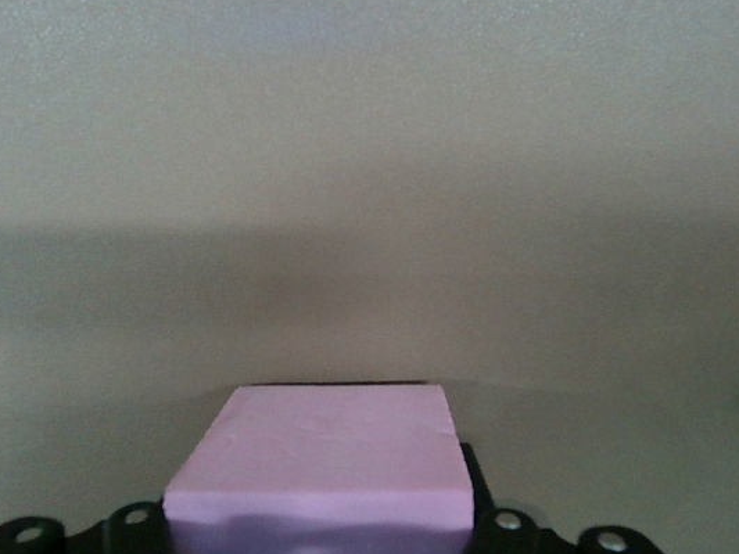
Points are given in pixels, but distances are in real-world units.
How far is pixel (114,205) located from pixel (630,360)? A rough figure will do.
0.16 metres
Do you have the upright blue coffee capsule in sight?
no
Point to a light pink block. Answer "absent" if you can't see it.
(320,454)
